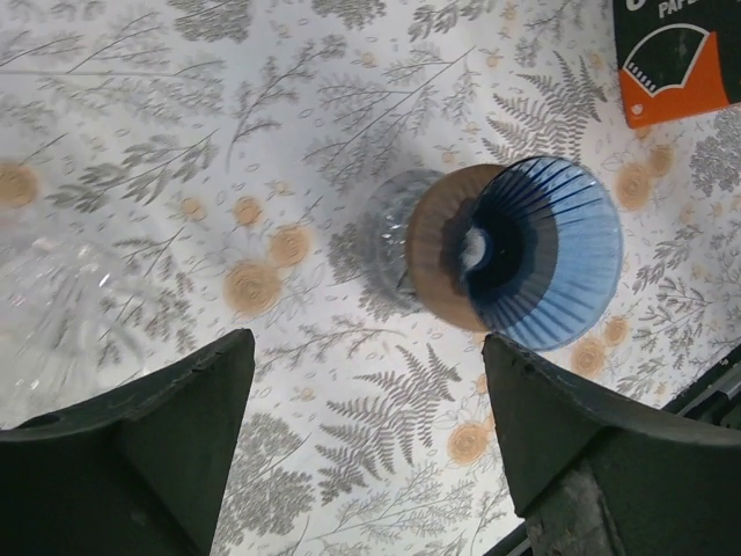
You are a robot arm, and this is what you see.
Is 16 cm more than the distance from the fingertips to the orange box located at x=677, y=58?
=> No.
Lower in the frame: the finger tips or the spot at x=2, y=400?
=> The spot at x=2, y=400.
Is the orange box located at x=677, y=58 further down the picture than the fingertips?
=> No.
